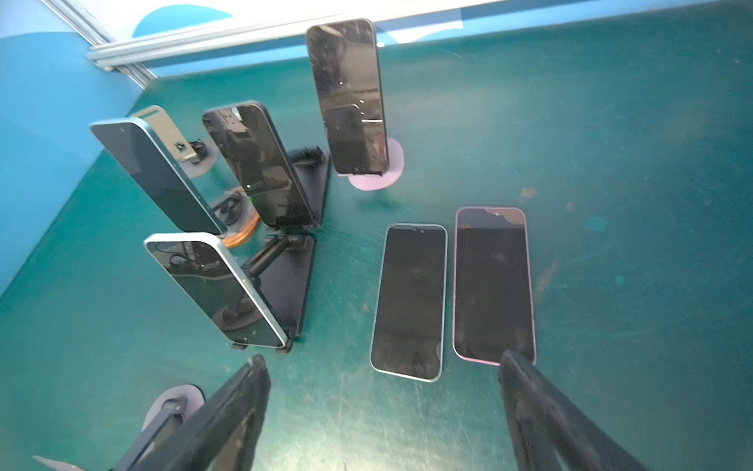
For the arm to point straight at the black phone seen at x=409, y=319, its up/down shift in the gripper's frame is 13 centimetres down.
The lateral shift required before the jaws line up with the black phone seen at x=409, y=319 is 3 centimetres to the right.
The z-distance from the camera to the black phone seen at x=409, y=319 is 28 centimetres.
